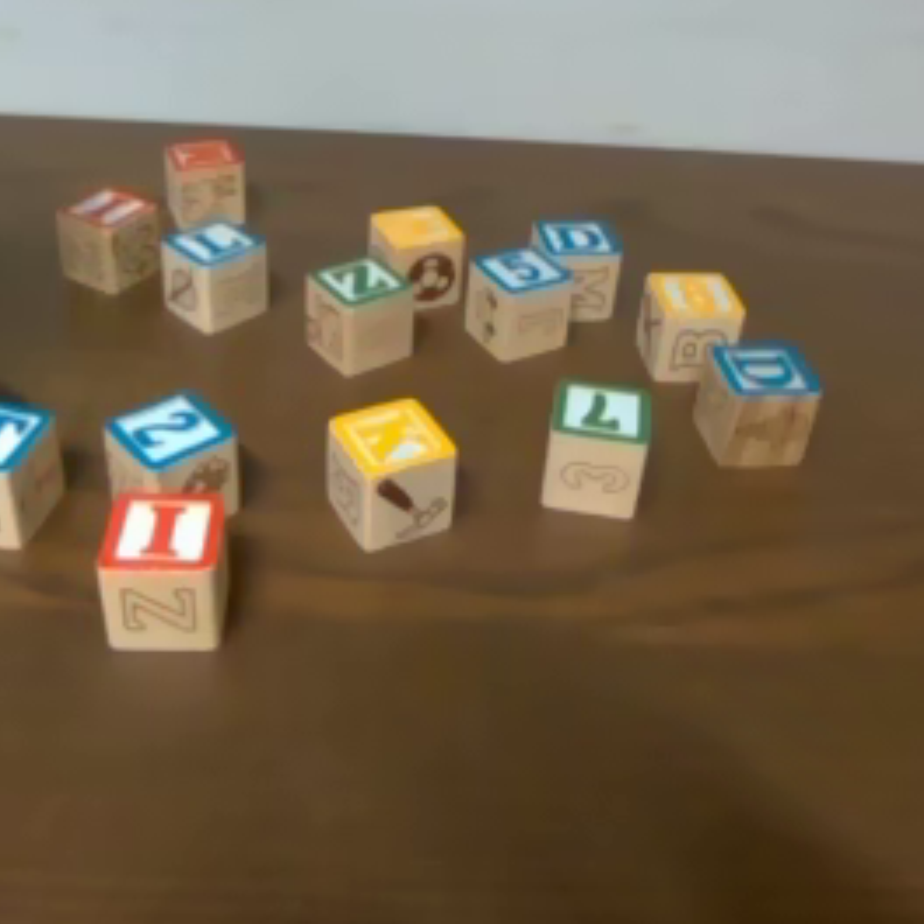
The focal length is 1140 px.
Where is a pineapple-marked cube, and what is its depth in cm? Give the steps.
Position in the image: (215, 257)
Endpoints: (215, 225), (215, 330)
Size in pixels = 330 - 225 = 105 px
Actual size ≈ 4.0 cm
Depth = focal length · actual size / size in pixels = 1140 · 4.0 / 105 = 43.4 cm
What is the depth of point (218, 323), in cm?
43.8
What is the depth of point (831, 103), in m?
0.60
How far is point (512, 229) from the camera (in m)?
0.52
